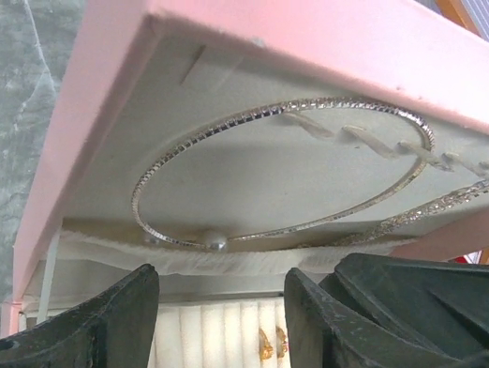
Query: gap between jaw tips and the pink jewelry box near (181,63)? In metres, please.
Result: 0.092 metres in a straight line.
